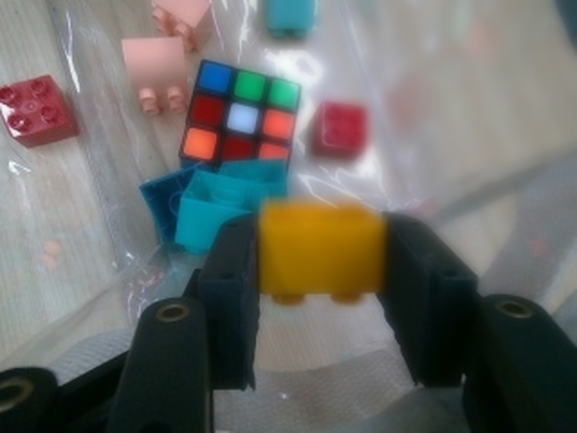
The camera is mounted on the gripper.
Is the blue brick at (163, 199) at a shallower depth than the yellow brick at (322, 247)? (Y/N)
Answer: N.
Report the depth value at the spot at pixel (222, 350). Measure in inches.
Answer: 2.9 inches.
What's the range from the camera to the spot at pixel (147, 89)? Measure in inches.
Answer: 8.8 inches.
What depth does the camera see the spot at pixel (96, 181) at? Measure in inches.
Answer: 9.4 inches.
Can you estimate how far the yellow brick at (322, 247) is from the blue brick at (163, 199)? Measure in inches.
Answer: 4.7 inches.
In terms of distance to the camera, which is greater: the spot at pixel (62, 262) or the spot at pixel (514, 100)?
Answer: The spot at pixel (514, 100).
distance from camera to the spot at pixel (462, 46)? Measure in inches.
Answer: 12.2 inches.
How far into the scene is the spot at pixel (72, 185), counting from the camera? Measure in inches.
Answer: 9.3 inches.
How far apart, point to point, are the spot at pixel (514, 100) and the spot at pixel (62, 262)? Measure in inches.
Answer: 13.6 inches.
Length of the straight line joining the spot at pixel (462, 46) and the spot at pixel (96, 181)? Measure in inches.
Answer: 11.4 inches.
